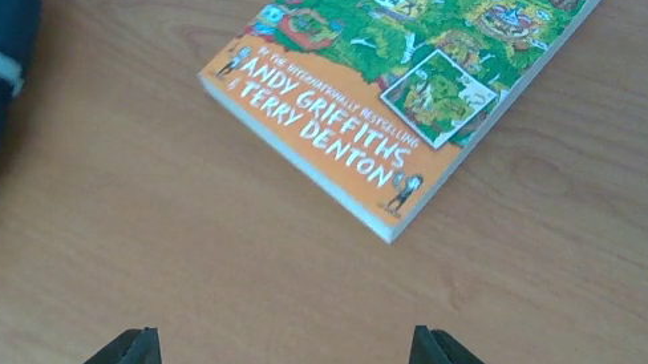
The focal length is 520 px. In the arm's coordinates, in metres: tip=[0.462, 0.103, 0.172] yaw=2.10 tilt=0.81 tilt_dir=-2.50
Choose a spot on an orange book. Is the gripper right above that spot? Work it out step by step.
Orange book: at (451, 41)
Spot straight below the gripper: (324, 361)
Offset right in the picture ≈ 0.067 m
Offset up in the picture ≈ 0.148 m
Picture right, in the arm's axes = (cos(yaw), sin(yaw)) = (cos(2.10), sin(2.10)) = (-0.505, 0.863)
Picture up, in the arm's axes = (-sin(yaw), cos(yaw)) = (-0.863, -0.505)
Move = offset right · picture right + offset up · picture up = 0.067 · (-0.505, 0.863) + 0.148 · (-0.863, -0.505) = (-0.162, -0.017) m
New position = tip + move = (0.462, 0.103) + (-0.162, -0.017) = (0.300, 0.086) m
Length of the move = √((-0.162)² + (-0.017)²) = 0.163 m
Lined up (within 0.02 m)? 0.163 ≥ 0.02, so no
